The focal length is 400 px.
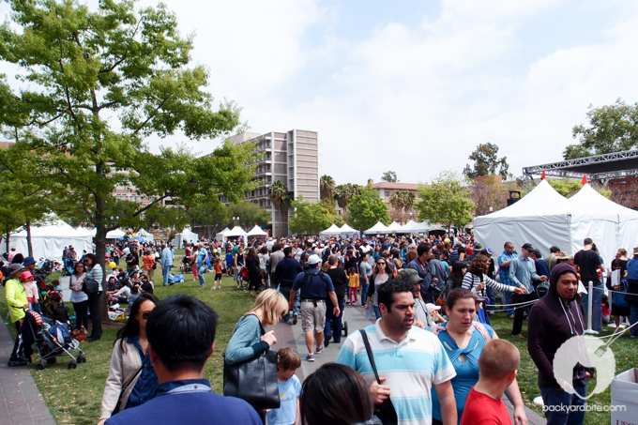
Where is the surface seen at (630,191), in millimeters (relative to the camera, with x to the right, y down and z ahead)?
(28267, -1870, 35906)

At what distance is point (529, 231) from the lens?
504 inches

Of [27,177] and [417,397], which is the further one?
[27,177]

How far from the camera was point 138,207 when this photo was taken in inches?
401

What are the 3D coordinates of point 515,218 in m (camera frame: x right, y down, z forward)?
(6.50, 0.19, 13.11)

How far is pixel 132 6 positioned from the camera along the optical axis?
30.5 ft

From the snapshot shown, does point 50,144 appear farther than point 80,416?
Yes

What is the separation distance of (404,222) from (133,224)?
2415 inches

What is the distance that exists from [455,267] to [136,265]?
1468 cm

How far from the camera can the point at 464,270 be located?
239 inches

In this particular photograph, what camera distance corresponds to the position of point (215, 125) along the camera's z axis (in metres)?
10.1

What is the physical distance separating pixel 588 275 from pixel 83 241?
3033cm

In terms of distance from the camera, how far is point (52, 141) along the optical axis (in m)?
8.55

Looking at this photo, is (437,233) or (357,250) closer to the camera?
(357,250)

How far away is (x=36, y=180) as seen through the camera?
327 inches

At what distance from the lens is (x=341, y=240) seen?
77.8 ft

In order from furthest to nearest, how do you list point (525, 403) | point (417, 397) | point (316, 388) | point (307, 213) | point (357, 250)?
point (307, 213) > point (357, 250) > point (525, 403) > point (417, 397) > point (316, 388)

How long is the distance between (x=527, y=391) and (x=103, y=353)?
24.2 feet

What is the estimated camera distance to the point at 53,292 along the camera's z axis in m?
9.27

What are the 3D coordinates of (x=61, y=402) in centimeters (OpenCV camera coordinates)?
(-346, 256, 532)

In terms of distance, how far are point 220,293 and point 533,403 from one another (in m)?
12.4

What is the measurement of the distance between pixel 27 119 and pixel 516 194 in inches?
850

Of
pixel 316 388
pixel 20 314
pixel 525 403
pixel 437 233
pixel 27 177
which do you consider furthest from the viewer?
pixel 437 233
